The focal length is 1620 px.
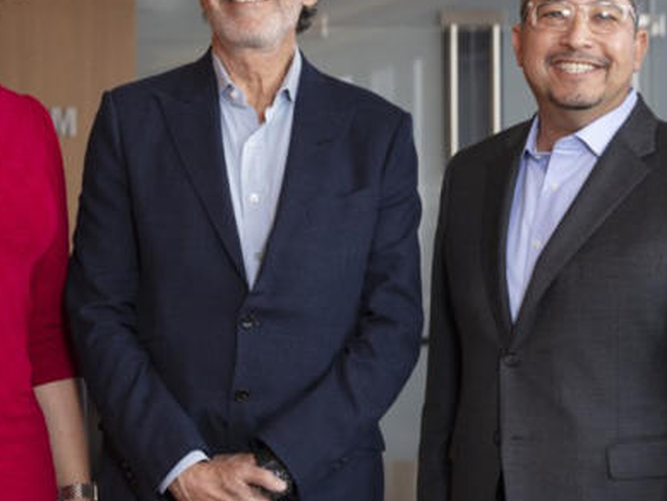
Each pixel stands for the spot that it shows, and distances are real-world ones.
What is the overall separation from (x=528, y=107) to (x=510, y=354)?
6615 mm

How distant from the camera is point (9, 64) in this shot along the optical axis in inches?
313

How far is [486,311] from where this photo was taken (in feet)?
9.26

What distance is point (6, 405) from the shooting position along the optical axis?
2598 mm

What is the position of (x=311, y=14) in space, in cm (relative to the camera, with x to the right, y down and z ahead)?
(-4, -44, 302)

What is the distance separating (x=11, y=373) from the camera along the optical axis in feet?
8.57

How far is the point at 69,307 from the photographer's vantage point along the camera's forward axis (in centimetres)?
276

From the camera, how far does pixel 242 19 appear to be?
280cm

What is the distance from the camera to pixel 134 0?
26.4 feet

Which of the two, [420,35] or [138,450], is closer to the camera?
[138,450]

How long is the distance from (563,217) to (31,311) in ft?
3.03

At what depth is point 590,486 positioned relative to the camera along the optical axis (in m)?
2.72

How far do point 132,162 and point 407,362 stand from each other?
0.58 m

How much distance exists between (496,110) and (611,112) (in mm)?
6309

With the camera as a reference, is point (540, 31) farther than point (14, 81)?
No

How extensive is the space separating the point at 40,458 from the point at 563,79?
43.2 inches

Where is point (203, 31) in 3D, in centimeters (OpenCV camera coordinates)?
(-73, -122, 899)

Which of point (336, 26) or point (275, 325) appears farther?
point (336, 26)

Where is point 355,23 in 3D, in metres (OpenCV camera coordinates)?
(0.12, -1.28, 9.13)

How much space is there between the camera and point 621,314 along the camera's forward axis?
271 cm

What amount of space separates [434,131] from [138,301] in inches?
255
